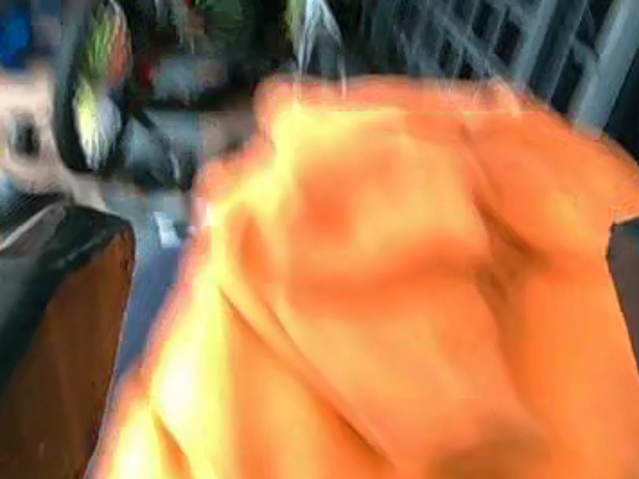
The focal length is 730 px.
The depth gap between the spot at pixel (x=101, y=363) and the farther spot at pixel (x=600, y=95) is 91.6 centimeters.
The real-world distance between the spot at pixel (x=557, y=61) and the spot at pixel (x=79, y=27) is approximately 78.0 centimeters.
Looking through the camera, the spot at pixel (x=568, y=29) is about 107.4 centimeters away.
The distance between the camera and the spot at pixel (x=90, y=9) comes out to 121.6 centimeters.
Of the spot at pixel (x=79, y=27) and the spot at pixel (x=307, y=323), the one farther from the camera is the spot at pixel (x=79, y=27).
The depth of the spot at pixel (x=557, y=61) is 109.7 centimeters.
